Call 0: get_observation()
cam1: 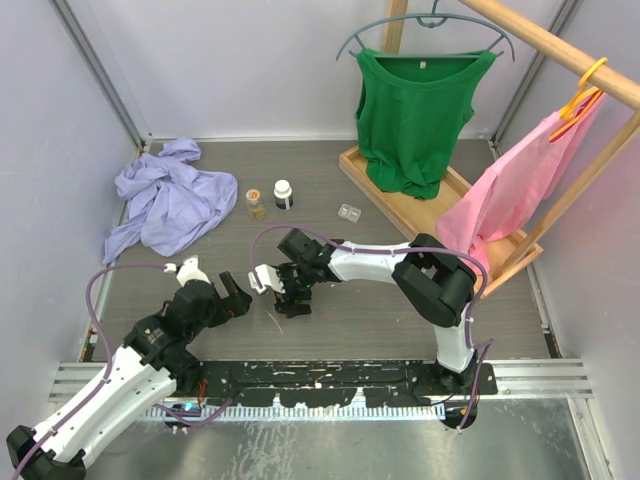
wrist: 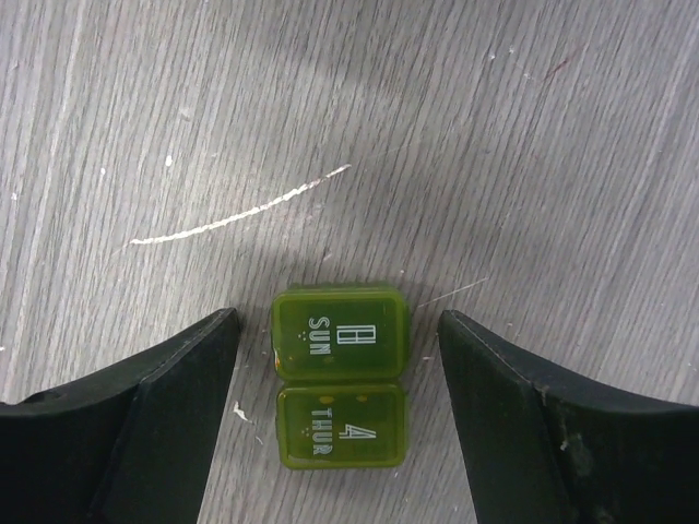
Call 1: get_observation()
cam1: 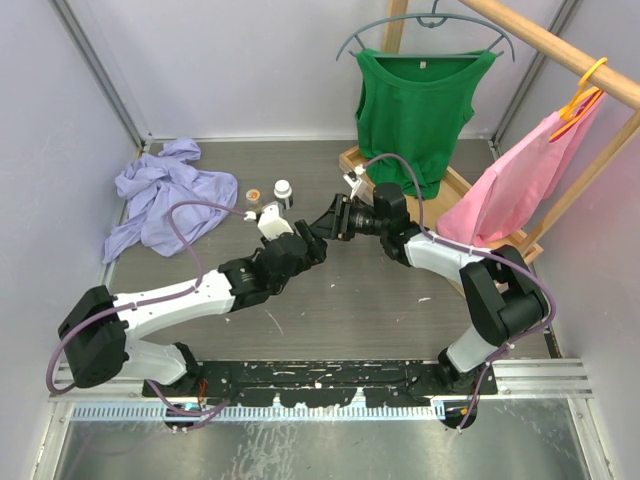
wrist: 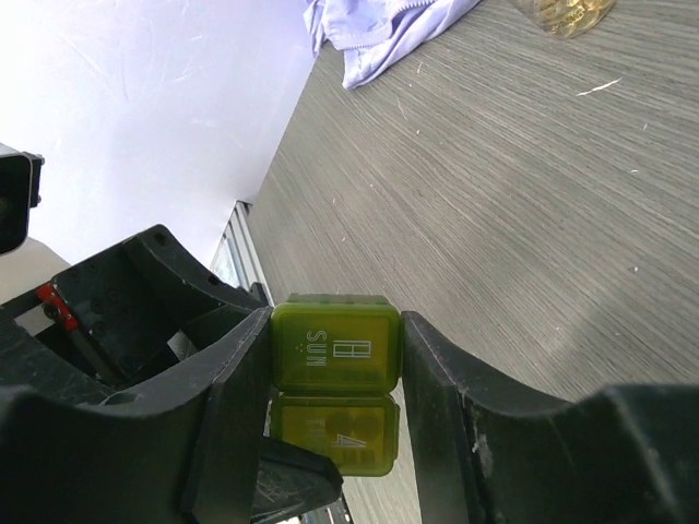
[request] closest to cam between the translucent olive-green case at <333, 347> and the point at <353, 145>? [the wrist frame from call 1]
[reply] the translucent olive-green case at <333, 347>
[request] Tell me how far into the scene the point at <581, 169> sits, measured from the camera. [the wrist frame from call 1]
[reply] about 25.6 cm
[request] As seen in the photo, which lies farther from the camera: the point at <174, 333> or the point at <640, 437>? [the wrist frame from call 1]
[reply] the point at <174, 333>
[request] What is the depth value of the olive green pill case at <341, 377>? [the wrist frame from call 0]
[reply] about 13.0 cm
